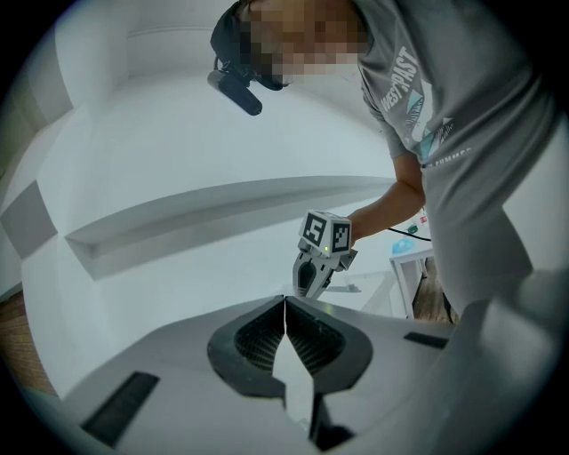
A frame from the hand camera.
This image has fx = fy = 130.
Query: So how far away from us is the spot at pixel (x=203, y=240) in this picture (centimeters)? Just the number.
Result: 48.7
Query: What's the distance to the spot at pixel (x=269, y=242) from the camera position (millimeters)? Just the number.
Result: 608
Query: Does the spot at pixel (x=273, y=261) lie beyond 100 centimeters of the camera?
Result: no
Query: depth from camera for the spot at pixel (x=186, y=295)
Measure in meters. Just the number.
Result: 0.410
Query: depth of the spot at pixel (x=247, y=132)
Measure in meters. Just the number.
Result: 0.538
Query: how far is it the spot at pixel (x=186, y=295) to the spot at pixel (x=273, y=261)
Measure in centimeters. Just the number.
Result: 38.3
